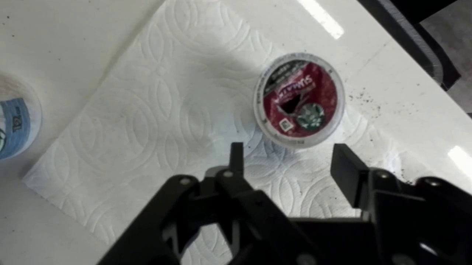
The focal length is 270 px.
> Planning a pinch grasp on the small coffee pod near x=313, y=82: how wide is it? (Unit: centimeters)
approx. 4.8 centimeters
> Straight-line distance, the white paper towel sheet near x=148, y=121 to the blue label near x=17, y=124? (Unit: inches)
approx. 2.9 inches
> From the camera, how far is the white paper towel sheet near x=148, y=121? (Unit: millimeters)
approx. 187 millimeters
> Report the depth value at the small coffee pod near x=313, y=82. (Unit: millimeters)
approx. 147 millimeters
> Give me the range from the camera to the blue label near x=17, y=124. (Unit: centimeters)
approx. 16.0 centimeters
